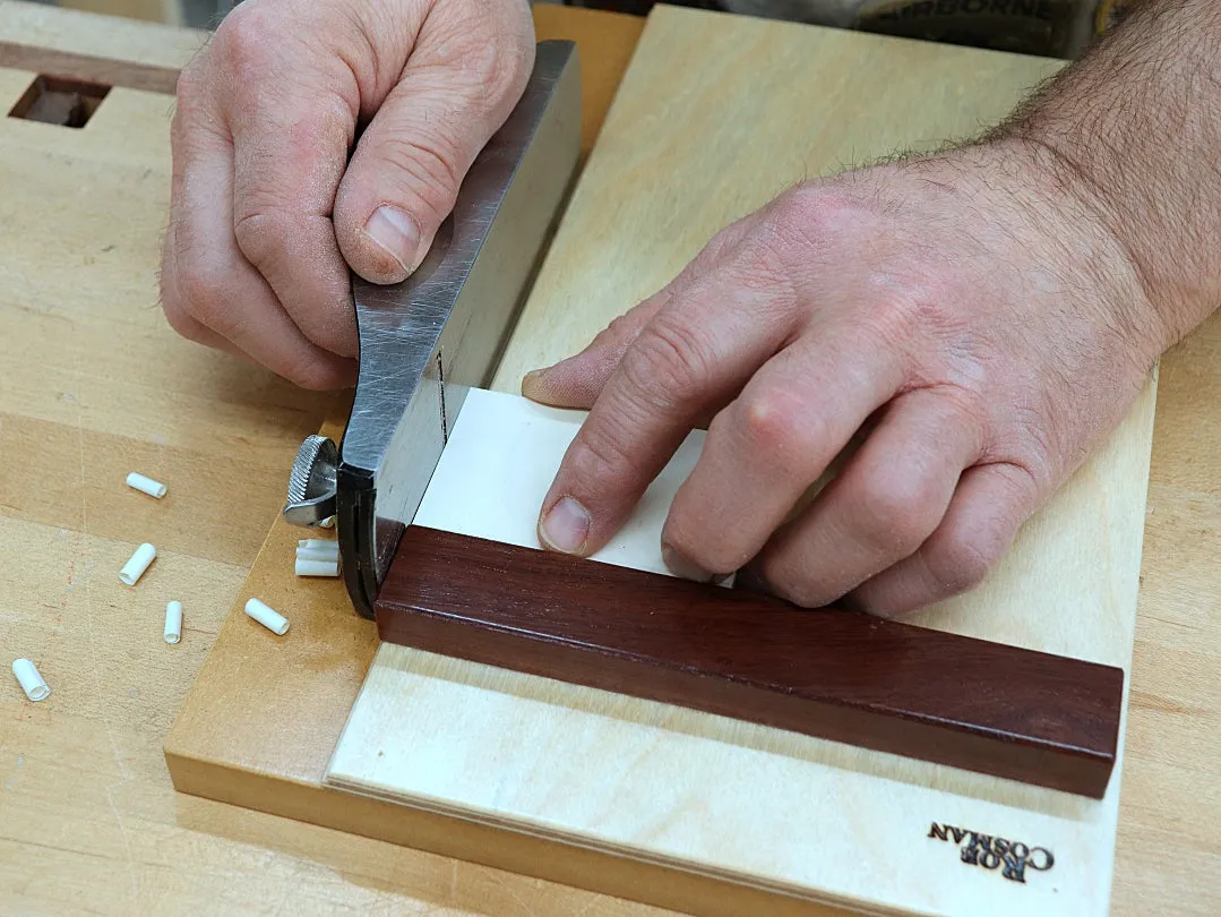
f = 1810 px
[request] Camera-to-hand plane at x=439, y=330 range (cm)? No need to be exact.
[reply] Roughly 52 cm from the viewpoint.
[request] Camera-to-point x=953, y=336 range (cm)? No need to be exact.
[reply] Roughly 50 cm from the viewpoint.
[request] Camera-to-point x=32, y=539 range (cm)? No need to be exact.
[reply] Roughly 54 cm from the viewpoint.
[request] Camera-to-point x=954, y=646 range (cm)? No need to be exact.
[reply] Roughly 49 cm from the viewpoint.
